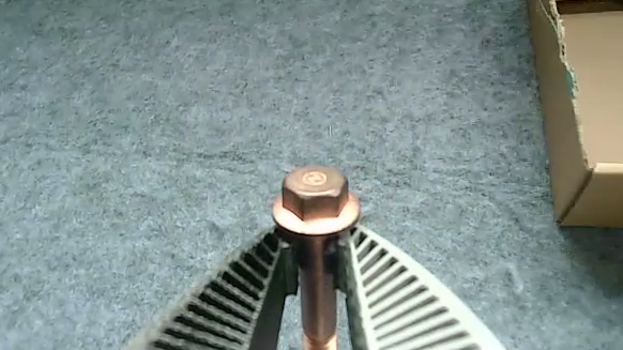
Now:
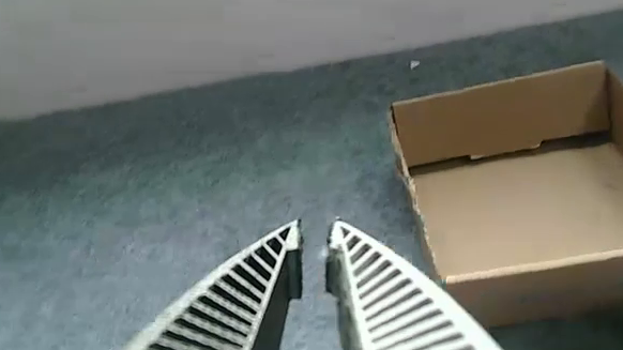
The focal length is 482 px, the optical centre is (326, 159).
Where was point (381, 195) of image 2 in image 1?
[497, 31]
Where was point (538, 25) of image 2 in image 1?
out of view
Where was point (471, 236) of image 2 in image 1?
[611, 104]
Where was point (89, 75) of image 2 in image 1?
out of view
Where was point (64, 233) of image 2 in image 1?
[98, 13]
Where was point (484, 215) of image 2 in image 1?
out of view
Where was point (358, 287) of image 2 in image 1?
on the gripper
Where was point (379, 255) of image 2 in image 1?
on the gripper
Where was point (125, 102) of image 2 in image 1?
out of view
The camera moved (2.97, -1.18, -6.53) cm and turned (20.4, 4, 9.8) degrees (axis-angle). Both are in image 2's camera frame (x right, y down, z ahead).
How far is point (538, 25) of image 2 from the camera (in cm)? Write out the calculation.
Match in image 1: out of view, so can't triangulate
Estimated depth: about 48.1 cm
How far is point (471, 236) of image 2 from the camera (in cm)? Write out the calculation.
Match in image 1: (611, 104)
Lens distortion: small
Without the rotation = (611, 104) rotated by (-20.4, -4, -9.8) degrees = (570, 232)
Disparity in x = 570 - 471 = 99 px
Pixels from centre = 570 - 326 = 244 px
Depth = (focal length * move right - pixels from centre * move ahead) / disparity = (482 * 2.97 - 244 * (-6.53)) / 99 = (1431.54 - (-1593.32)) / 99 = 3024.86 / 99 = 30.6 cm
